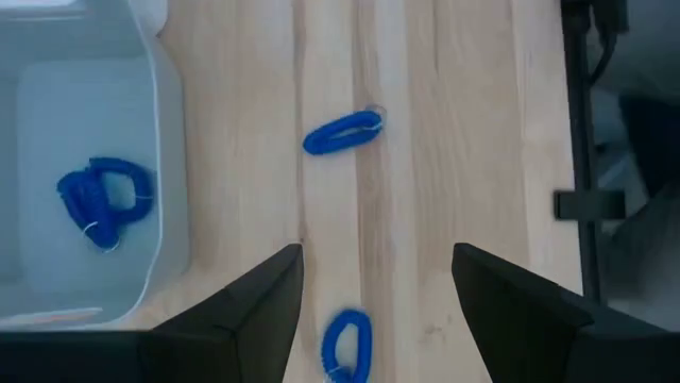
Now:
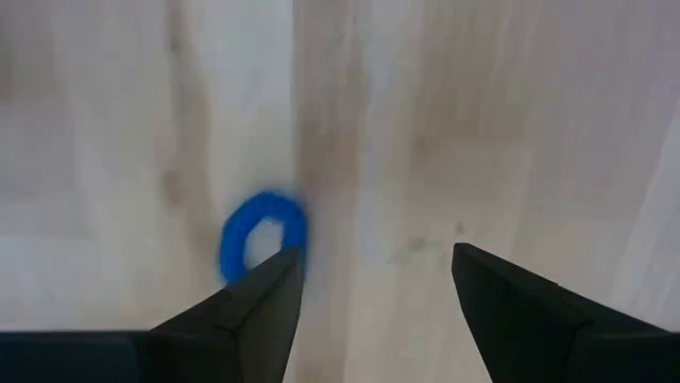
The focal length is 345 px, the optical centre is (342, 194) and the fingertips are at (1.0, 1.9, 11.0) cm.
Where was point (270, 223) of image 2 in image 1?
[351, 328]
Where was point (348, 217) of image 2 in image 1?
[392, 319]
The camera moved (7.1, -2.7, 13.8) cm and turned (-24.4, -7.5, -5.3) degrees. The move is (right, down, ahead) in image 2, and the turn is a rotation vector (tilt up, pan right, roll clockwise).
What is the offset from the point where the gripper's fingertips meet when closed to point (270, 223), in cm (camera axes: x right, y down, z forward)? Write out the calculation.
Same point in image 1: (351, 328)
Lens distortion: small
Without the rotation = (351, 328) rotated by (24.4, 7.5, 5.3) degrees = (390, 178)
Disparity in x = 390 - 270 = 120 px
Pixels from centre = 390 - 342 = 48 px
Depth = (focal length * move right - pixels from centre * move ahead) / disparity = (345 * 7.1 - 48 * 13.8) / 120 = (2449.5 - 662.4) / 120 = 1787.1 / 120 = 14.9 cm
Right of the camera = (x - centre x) * depth / focal length = (270 - 342) * 14.9 / 345 = -3.1 cm
Down from the camera = (y - centre y) * depth / focal length = (223 - 194) * 14.9 / 345 = 1.3 cm
Offset = (right, down, depth) - fingertips = (-3.1, 1.3, 14.9) - (1.0, 1.9, 11.0) = (-4.1, -0.6, 3.9) cm
Between the fingers? no
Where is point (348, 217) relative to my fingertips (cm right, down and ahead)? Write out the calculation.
Same point in image 1: (392, 319)
Lens distortion: small
Without the rotation = (392, 319) rotated by (24.4, 7.5, 5.3) degrees = (431, 174)
Disparity in x = 431 - 348 = 83 px
Pixels from centre = 431 - 342 = 89 px
Depth = (focal length * move right - pixels from centre * move ahead) / disparity = (345 * 7.1 - 89 * 13.8) / 83 = (2449.5 - 1228.2) / 83 = 1221.3 / 83 = 14.7 cm
Right of the camera = (x - centre x) * depth / focal length = (348 - 342) * 14.7 / 345 = 0.3 cm
Down from the camera = (y - centre y) * depth / focal length = (217 - 194) * 14.7 / 345 = 1.0 cm
Offset = (right, down, depth) - fingertips = (0.3, 1.0, 14.7) - (1.0, 1.9, 11.0) = (-0.7, -0.9, 3.7) cm
Between the fingers? no
